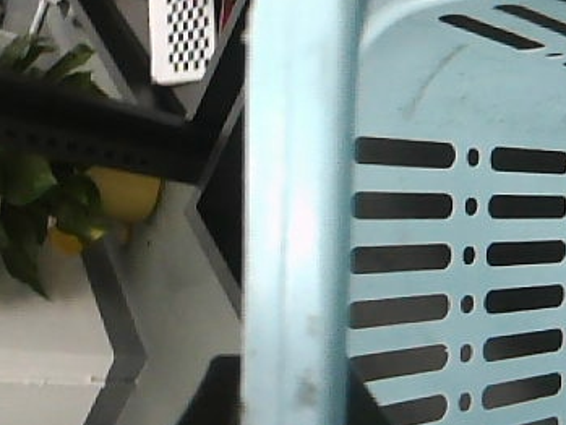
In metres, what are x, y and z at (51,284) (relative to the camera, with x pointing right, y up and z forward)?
(-0.767, -0.239, 2.670)

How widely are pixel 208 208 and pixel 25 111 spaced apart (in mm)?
257

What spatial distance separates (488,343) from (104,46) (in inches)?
47.78

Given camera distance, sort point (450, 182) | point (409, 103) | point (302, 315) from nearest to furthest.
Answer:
point (302, 315)
point (409, 103)
point (450, 182)

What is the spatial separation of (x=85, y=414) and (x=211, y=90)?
1.833 metres

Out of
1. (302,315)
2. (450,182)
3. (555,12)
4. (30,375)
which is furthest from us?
(30,375)

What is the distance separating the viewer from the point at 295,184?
3.36 inches

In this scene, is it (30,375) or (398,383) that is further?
(30,375)

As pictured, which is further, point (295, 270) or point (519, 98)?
point (519, 98)

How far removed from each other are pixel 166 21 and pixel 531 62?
43.27 inches

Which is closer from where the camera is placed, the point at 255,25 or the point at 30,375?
the point at 255,25

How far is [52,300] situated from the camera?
8.605ft

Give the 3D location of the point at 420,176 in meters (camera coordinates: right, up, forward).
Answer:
(0.048, 0.013, 0.278)

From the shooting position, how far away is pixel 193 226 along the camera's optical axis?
103.0 centimetres

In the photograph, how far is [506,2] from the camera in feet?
0.663

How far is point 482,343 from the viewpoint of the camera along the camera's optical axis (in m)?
0.293

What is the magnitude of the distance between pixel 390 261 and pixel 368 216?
0.065ft

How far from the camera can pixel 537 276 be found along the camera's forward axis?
1.005 feet

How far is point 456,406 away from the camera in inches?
11.33

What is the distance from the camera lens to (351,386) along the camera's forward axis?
10.0cm

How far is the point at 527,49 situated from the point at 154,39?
44.65 inches

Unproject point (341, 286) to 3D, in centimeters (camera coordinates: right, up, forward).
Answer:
(0.6, -0.8, 8.4)

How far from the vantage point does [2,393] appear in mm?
2420
